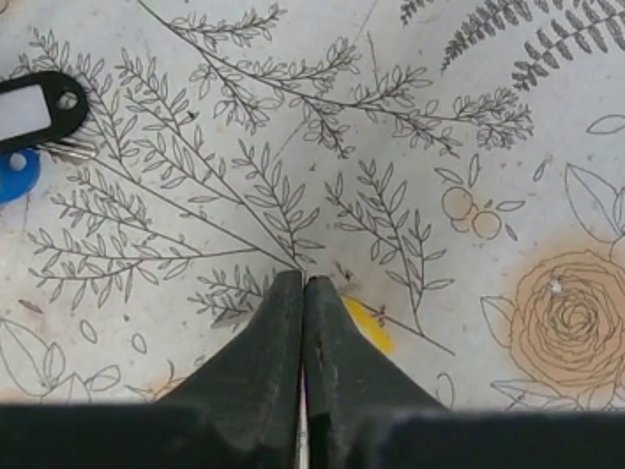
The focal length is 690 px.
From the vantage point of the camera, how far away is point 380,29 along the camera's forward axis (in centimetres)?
20.1

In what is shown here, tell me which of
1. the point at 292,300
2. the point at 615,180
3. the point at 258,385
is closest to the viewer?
the point at 258,385

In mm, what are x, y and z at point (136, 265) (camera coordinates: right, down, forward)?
(-51, 9, 202)

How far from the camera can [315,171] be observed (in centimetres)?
20.1

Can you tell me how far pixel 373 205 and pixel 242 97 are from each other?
4.9cm

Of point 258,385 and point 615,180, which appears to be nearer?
point 258,385

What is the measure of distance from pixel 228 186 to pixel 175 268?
0.094 ft

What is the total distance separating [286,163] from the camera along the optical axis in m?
0.201

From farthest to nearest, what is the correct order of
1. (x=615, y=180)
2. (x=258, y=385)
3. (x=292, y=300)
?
(x=615, y=180)
(x=292, y=300)
(x=258, y=385)

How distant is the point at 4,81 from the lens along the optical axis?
198 mm

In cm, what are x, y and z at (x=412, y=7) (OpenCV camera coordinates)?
(2.9, -6.7, 20.0)

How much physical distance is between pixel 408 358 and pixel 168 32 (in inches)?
4.66

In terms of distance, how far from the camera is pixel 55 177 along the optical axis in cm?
20.2

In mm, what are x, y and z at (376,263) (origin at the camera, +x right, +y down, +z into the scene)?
(19, 8, 200)

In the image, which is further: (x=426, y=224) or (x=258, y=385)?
(x=426, y=224)

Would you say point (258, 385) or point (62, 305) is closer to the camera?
point (258, 385)

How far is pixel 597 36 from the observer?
19.9 centimetres

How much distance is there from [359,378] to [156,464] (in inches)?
2.32

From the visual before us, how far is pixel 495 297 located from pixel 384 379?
11.8 cm

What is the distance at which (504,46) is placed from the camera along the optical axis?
20.0 cm

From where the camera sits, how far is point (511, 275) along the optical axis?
0.199 metres

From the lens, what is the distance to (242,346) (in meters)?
0.102
